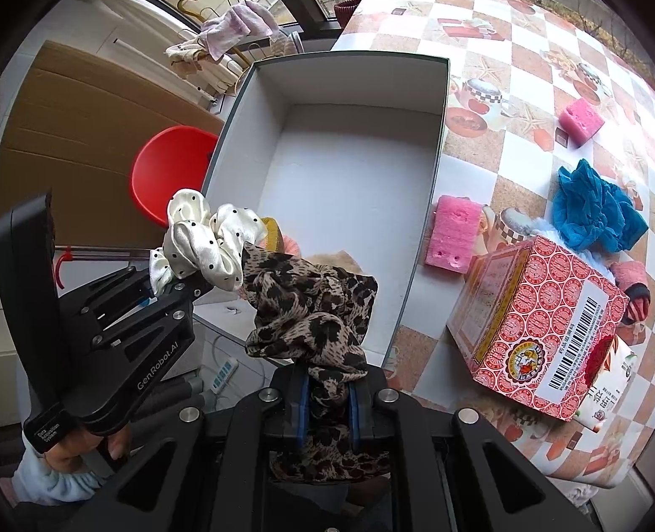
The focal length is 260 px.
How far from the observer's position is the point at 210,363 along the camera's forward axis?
1063mm

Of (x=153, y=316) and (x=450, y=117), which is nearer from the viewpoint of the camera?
(x=153, y=316)

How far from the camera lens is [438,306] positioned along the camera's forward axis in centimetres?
24.3

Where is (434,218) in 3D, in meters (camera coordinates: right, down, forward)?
(0.104, -0.047, 0.235)

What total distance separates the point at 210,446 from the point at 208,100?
4.994 ft

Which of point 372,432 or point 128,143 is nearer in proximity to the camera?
point 372,432

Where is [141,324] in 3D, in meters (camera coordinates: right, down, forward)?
(-0.100, 0.030, 0.111)

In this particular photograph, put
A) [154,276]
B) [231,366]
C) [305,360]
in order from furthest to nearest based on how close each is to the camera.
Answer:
1. [231,366]
2. [154,276]
3. [305,360]

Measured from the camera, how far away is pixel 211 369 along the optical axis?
1063 mm

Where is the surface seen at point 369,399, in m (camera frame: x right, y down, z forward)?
(0.014, 0.044, 0.077)

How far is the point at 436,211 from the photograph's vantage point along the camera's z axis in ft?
0.756

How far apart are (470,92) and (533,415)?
1.277ft

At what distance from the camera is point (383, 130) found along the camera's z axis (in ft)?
0.868

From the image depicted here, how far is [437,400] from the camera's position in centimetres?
23.2

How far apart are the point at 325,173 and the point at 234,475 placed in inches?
11.47

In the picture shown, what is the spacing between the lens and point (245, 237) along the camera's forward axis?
151 millimetres

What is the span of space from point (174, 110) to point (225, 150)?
2.208 feet

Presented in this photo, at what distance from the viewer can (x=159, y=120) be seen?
1.987ft

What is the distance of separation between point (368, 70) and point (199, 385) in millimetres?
1333

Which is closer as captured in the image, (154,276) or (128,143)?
(154,276)

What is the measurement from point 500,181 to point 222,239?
269mm

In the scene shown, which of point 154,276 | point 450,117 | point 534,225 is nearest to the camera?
point 154,276

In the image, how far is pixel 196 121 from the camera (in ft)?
2.352
